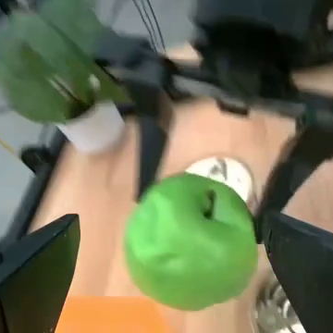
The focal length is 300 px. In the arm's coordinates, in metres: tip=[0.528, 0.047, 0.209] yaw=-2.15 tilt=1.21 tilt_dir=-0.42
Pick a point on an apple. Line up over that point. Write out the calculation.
Apple: pixel (190, 242)
Spot straight below the gripper: (203, 278)
Error right in the picture ≈ -0.001 m
Error up in the picture ≈ 0.014 m
Picture right, in the arm's axes = (cos(yaw), sin(yaw)) = (cos(-2.15), sin(-2.15)) = (-0.547, -0.837)
Picture up, in the arm's axes = (-sin(yaw), cos(yaw)) = (0.837, -0.547)
Move = error right * picture right + error up * picture up = -0.001 * (-0.547, -0.837) + 0.014 * (0.837, -0.547) = (0.012, -0.007) m
Goal = tip + move = (0.528, 0.047) + (0.012, -0.007) = (0.540, 0.040) m
Distance to move = sqrt(0.012^2 + (-0.007)^2) = 0.014 m
Lined up to begin with (within 0.02 m)? 0.014 < 0.02, so yes
